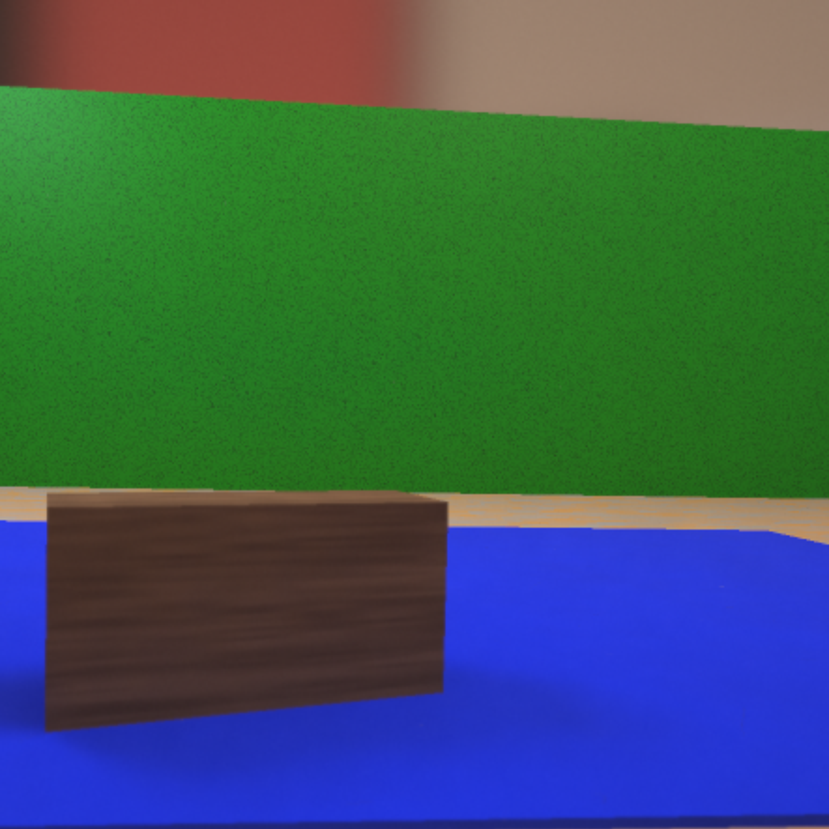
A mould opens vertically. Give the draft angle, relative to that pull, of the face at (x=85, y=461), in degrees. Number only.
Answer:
0
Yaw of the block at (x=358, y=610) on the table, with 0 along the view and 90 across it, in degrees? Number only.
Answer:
65
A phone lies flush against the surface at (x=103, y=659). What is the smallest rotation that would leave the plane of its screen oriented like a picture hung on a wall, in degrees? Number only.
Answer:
0
